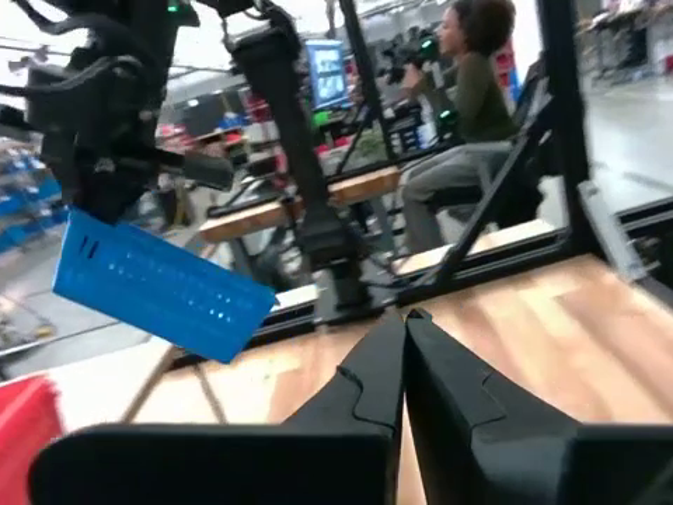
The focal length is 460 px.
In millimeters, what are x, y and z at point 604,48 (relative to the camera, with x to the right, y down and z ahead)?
(2889, -2195, 4668)

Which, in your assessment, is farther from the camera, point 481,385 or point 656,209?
point 656,209

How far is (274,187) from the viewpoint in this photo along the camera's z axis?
6.435 ft

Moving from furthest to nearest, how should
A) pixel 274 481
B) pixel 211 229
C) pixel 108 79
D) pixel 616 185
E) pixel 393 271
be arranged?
pixel 616 185 > pixel 211 229 > pixel 393 271 > pixel 108 79 > pixel 274 481

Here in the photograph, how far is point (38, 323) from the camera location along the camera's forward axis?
383.5cm

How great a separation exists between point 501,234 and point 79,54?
0.667 m

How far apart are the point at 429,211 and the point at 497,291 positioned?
53.67 inches

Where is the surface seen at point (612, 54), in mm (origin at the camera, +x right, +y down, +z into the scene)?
(2964, -2135, 4662)

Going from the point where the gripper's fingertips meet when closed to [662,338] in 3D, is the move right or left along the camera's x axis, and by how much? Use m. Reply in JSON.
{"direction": "right", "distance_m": 0.326}

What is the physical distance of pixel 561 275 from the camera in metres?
0.632

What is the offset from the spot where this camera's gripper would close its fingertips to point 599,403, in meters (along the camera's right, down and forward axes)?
(0.229, 0.122, 0.297)

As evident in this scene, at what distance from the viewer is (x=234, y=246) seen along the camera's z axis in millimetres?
1812

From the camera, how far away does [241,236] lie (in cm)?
174.3

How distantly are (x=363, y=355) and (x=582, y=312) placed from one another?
550mm

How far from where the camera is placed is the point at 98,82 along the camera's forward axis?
1.033 feet

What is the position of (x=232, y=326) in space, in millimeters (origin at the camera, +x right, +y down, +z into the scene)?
(-92, 66, 410)

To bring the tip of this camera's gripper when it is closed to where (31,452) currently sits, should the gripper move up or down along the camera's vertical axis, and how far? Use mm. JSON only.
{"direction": "down", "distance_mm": 112}

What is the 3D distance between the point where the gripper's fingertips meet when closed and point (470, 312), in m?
0.542

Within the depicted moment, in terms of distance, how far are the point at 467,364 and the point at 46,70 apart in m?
0.356

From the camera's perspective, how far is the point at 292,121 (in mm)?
601

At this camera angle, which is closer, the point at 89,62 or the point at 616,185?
the point at 89,62

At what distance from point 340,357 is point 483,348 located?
7.65 inches

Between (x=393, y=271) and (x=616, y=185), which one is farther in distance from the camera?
(x=616, y=185)

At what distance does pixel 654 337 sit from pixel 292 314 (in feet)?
1.665

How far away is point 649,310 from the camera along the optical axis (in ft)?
1.638

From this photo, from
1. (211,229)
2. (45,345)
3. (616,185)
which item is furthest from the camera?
(45,345)

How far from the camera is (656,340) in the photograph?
0.451m
